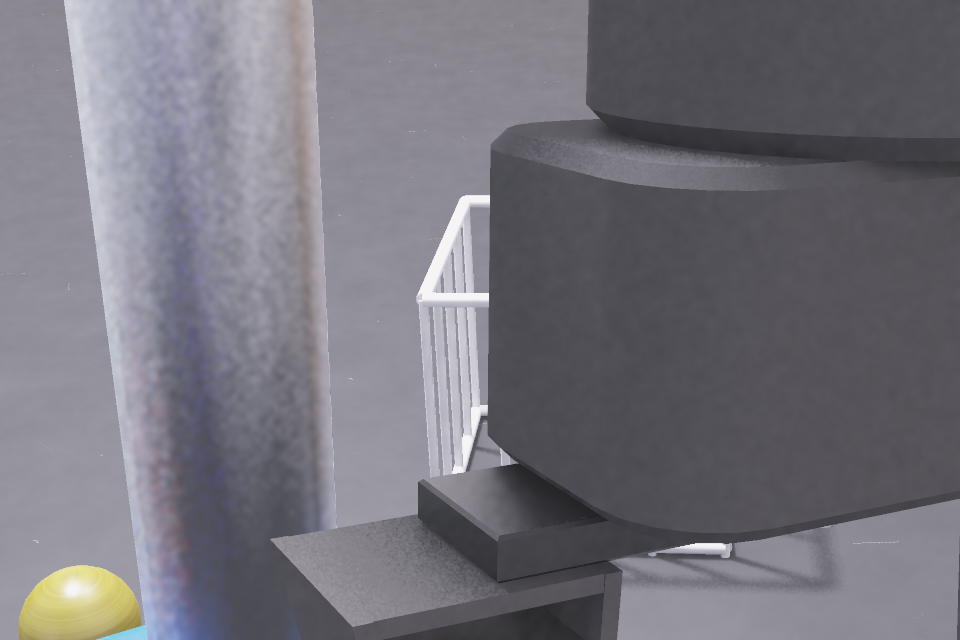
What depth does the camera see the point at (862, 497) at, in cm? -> ~17.1 cm.
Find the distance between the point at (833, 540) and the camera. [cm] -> ~92.7 cm.
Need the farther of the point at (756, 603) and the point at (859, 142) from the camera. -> The point at (756, 603).
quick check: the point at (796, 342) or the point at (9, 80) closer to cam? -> The point at (796, 342).
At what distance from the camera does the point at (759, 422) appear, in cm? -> ~16.2 cm.
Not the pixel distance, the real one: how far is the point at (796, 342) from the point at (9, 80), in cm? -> ~230.6 cm.
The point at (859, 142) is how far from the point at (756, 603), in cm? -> ~74.0 cm.
